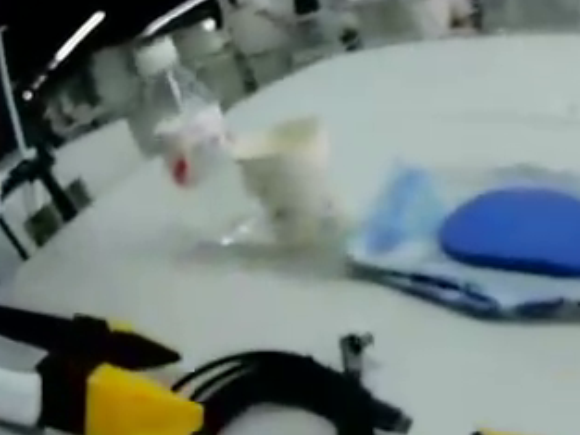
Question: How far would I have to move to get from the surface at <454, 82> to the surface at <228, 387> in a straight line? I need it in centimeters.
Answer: 53.2 centimeters.

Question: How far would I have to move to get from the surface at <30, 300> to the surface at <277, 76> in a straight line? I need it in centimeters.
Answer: 335.4 centimeters.

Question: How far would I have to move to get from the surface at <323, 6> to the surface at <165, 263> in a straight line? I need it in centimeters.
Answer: 306.6 centimeters.

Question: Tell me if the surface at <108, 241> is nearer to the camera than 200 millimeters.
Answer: No.

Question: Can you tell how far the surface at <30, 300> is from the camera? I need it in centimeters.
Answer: 41.6 centimeters.

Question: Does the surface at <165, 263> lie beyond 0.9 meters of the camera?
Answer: No.

